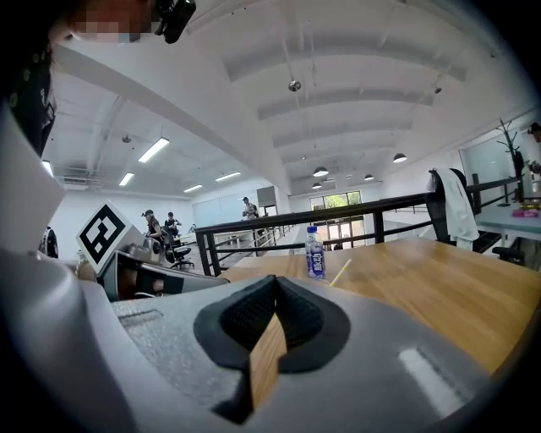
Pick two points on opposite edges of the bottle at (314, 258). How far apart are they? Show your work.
Real span ~ 20.4 cm
Edge pixels: (312, 225), (316, 278)
Span in the image = sqrt((316 - 312)**2 + (278 - 225)**2) = 53 px
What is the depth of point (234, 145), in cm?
188.4
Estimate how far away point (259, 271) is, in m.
0.62
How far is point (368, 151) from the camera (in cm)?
457.9
